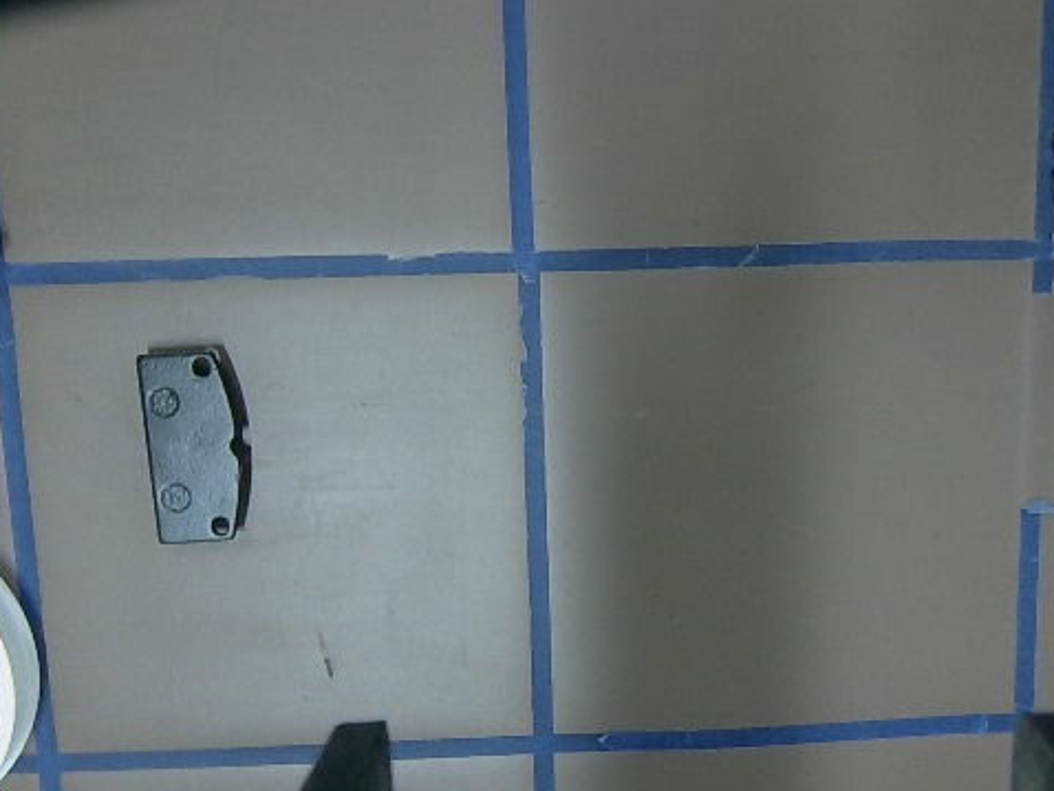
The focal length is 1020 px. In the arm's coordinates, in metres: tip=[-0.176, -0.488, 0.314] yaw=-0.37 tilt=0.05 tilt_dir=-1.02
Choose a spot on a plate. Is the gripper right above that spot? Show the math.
Plate: at (197, 446)
Where the gripper would land: (622, 396)
Error right in the image ≈ -0.196 m
Error up in the image ≈ -0.016 m
Image right, in the arm's axes = (cos(yaw), sin(yaw)) = (cos(-0.37), sin(-0.37)) = (0.932, -0.362)
Image up, in the arm's axes = (-sin(yaw), cos(yaw)) = (0.362, 0.932)
Move = error right × image right + error up × image up = -0.196 × (0.932, -0.362) + (-0.016) × (0.362, 0.932) = (-0.188, 0.056) m
Goal = tip + move = (-0.176, -0.488) + (-0.188, 0.056) = (-0.364, -0.432) m
Length of the move = √((-0.188)² + 0.056²) = 0.196 m
Lined up (within 0.02 m)? 0.196 ≥ 0.02, so no
